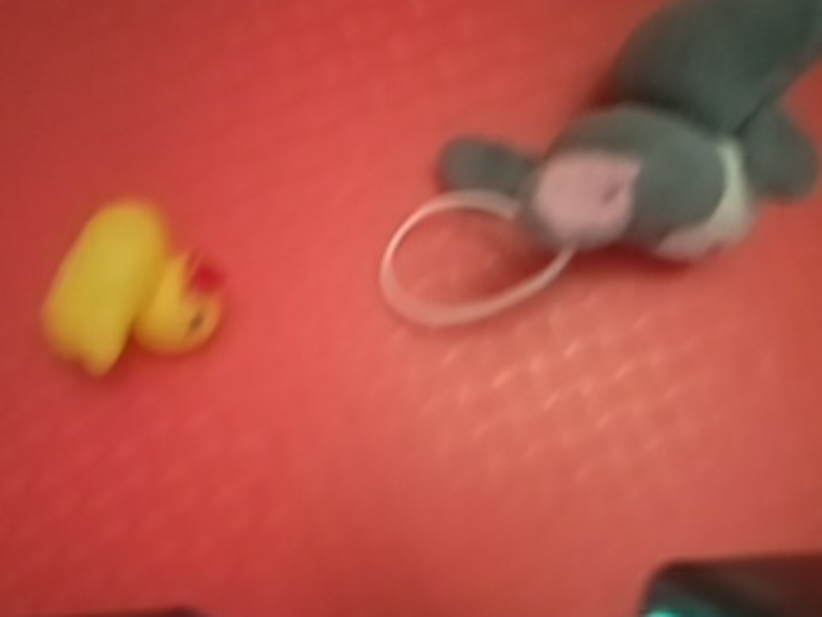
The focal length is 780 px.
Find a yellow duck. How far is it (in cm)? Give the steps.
Location: (121, 287)
Endpoints: (66, 359), (175, 254)
Apparent size = sqrt((175 - 66)**2 + (359 - 254)**2) = 151 px
Actual size ~ 2.8 cm
Depth = focal length * actual size / apparent size = 780 * 2.8 / 151 = 14.5 cm
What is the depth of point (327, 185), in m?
0.165
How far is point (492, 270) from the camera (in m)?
0.165
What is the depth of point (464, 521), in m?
0.159
